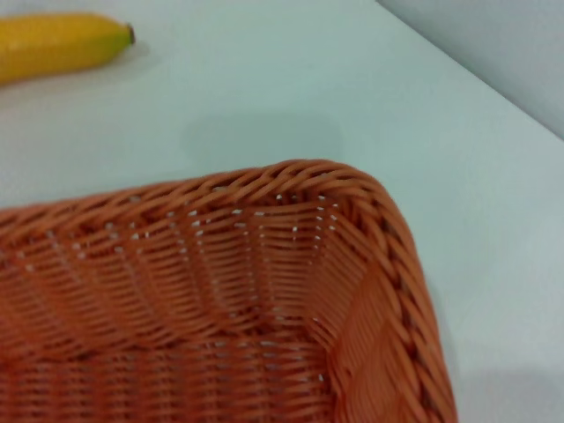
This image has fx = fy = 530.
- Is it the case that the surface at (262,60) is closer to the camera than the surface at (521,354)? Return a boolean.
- false
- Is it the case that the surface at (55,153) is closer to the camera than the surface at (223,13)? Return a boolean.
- true
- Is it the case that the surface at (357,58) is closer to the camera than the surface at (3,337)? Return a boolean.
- false
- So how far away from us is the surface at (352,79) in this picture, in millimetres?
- ~401 millimetres
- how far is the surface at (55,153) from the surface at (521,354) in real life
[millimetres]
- ~318 millimetres
